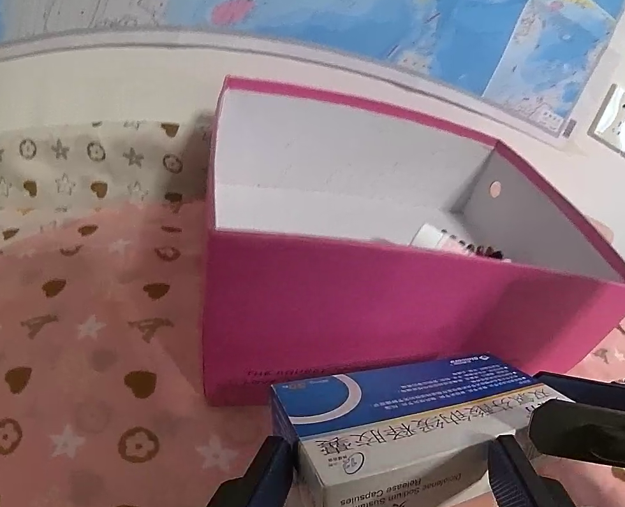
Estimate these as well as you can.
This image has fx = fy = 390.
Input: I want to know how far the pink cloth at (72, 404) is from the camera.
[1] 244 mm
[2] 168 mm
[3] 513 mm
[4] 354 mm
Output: [2] 168 mm
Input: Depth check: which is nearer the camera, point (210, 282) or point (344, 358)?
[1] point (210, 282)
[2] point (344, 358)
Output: [1] point (210, 282)
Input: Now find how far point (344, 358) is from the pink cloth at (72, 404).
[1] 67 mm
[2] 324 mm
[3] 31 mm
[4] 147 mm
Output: [4] 147 mm
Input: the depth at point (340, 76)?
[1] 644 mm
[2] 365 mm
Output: [2] 365 mm
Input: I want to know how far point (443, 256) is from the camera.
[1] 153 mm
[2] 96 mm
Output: [1] 153 mm
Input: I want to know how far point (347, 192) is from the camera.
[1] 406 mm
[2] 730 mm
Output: [1] 406 mm
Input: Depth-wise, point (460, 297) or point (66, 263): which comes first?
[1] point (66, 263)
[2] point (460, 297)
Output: [2] point (460, 297)
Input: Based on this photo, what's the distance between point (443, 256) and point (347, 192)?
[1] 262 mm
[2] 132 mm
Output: [1] 262 mm
